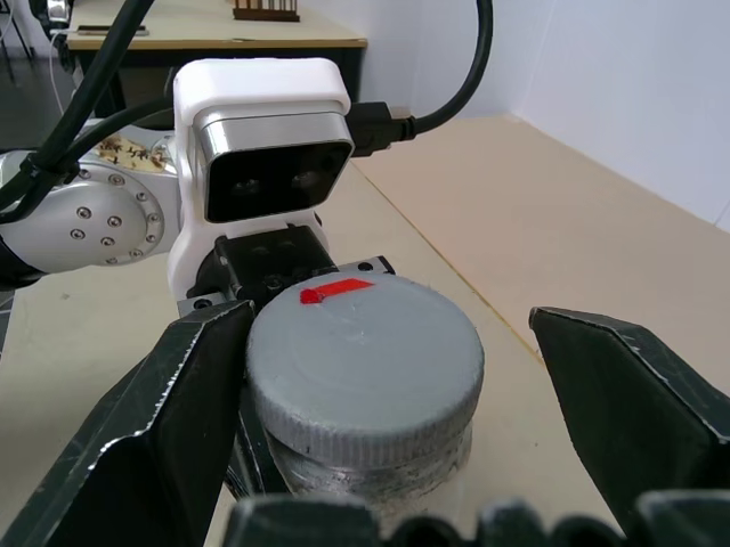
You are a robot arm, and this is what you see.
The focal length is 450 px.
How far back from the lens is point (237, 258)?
14.8cm

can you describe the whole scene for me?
a container with a grey screw-top lid sits between the dark jaws of a gripper, and a white and silver robot arm with a camera and black cables reaches in from behind. below them is a light tan tabletop next to a white wall. another table stands in the background with a small wooden item on it.

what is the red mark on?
the red mark is on top of the grey lid.

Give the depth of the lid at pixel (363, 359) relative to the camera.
8.4cm

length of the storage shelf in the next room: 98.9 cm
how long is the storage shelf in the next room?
98.9 cm

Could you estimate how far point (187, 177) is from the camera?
13.3cm

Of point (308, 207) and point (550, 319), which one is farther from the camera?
point (308, 207)

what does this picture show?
a gripper's dark jaws are open around a container with a grey ridged lid, with another robot arm carrying a camera just behind it.

